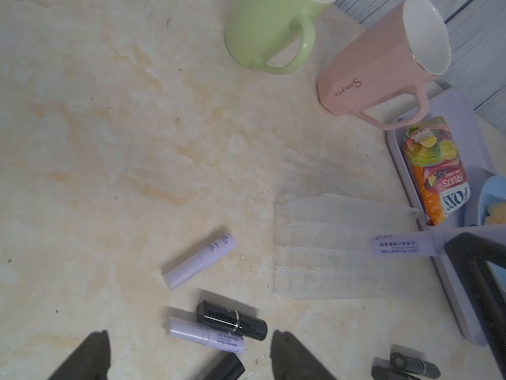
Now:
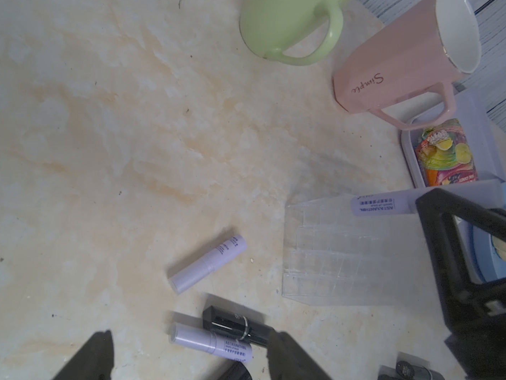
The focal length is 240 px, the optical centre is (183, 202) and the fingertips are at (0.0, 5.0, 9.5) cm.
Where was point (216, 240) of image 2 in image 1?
[208, 239]
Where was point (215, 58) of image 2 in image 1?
[202, 70]
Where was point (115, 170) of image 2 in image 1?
[111, 177]
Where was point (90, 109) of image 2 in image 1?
[88, 122]
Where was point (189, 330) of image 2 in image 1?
[183, 323]
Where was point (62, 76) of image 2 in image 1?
[61, 94]
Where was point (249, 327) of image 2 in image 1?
[241, 320]
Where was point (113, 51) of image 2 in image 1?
[107, 69]
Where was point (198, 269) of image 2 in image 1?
[190, 266]
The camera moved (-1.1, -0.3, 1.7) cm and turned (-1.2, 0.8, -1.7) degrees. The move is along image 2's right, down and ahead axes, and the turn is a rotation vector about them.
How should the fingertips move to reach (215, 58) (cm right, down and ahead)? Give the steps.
In image 1: (202, 70)
Lens distortion: small
With the camera's turn undone = (202, 70) rotated by (1.2, -0.8, 1.7) degrees = (203, 64)
Disparity in x = 203 - 215 = -12 px
Pixels from centre = 203 - 183 = 20 px
Depth = (focal length × move right - pixels from centre × move ahead) / disparity = (240 × (-1.1) - 20 × 1.7) / (-12) = (-264 - 34) / (-12) = -298 / (-12) = 24.8 cm
Right of the camera ≈ 3.3 cm
Down from the camera ≈ -14.0 cm
Offset = (right, down, depth) - fingertips = (3.3, -14.0, 24.8) - (0.0, 5.0, 9.5) = (3.3, -19.0, 15.3) cm
Between the fingers? no
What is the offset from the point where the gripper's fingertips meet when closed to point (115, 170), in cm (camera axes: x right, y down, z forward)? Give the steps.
In image 1: (111, 177)
Lens distortion: small
With the camera's turn undone = (111, 177) rotated by (1.2, -0.8, 1.7) degrees = (108, 170)
Disparity in x = 108 - 115 = -7 px, too small to triangulate
Depth by eye ≈ 20.6 cm
Right of the camera ≈ -5.9 cm
Down from the camera ≈ -2.5 cm
Offset = (right, down, depth) - fingertips = (-5.9, -2.5, 20.6) - (0.0, 5.0, 9.5) = (-5.9, -7.5, 11.1) cm
Between the fingers? no
